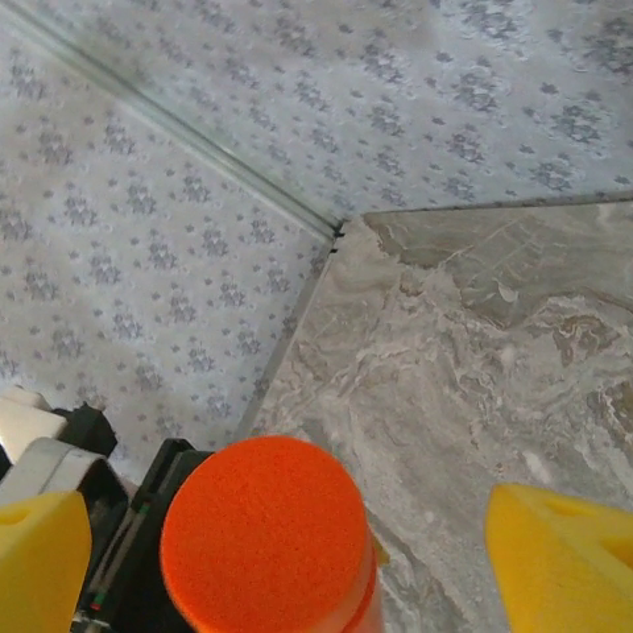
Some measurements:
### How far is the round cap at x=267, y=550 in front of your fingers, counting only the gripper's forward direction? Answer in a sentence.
The round cap at x=267, y=550 lies ahead of the gripper tips, along the gripper axis, by 14 mm.

